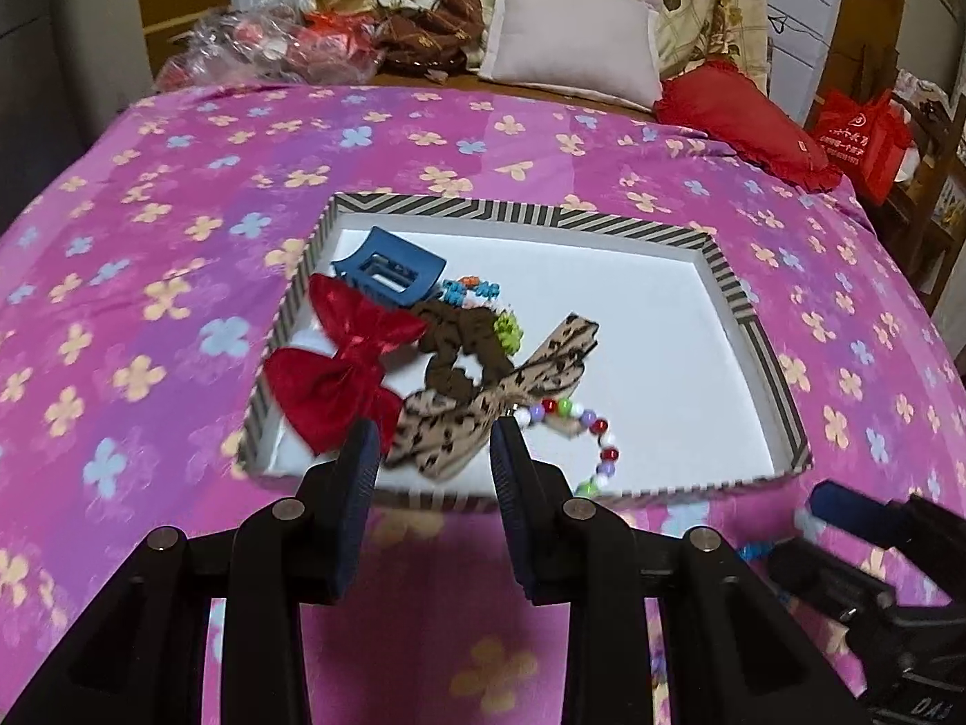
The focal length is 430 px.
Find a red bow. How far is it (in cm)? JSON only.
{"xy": [323, 393], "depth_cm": 17.5}
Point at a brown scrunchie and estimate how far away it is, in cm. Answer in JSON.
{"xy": [457, 331], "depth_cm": 25.2}
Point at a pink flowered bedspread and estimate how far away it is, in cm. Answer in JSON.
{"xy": [108, 331], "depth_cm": 26.6}
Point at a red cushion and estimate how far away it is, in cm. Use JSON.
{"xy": [718, 100], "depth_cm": 62.4}
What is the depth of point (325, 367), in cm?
18.4
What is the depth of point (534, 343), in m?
0.277
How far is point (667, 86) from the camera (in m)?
0.740
